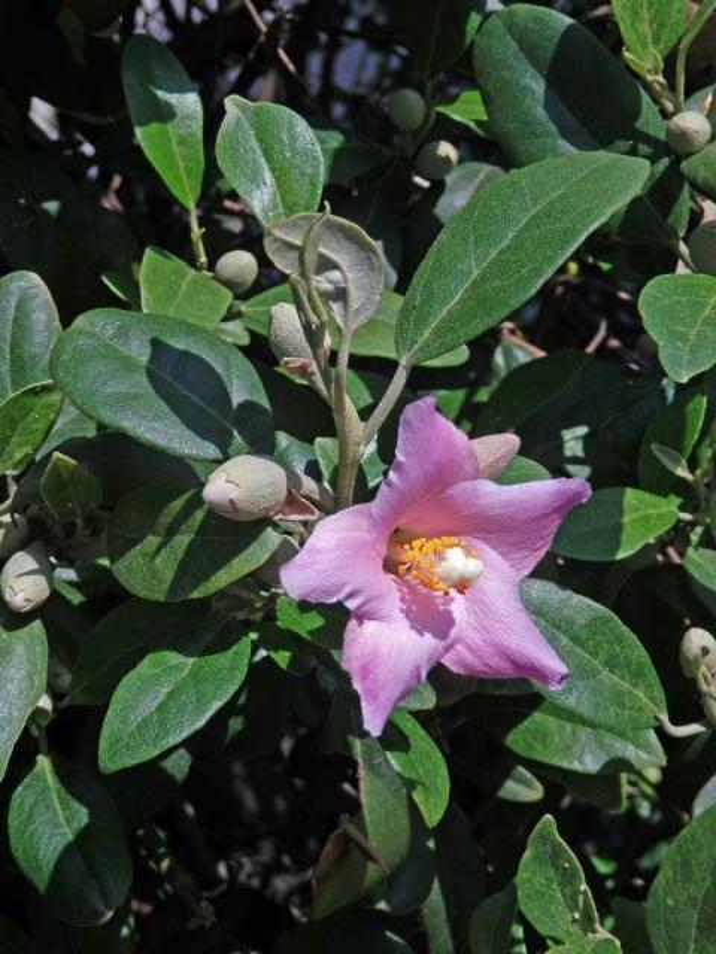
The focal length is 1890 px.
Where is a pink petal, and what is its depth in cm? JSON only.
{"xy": [503, 516], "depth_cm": 34.6}
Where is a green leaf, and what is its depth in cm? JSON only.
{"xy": [509, 246], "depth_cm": 36.3}
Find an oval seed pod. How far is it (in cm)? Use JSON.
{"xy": [246, 488], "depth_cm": 33.3}
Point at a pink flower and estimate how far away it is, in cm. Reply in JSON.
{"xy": [436, 565], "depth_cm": 34.5}
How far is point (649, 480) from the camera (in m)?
0.43
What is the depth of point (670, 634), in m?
0.46
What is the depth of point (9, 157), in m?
0.48
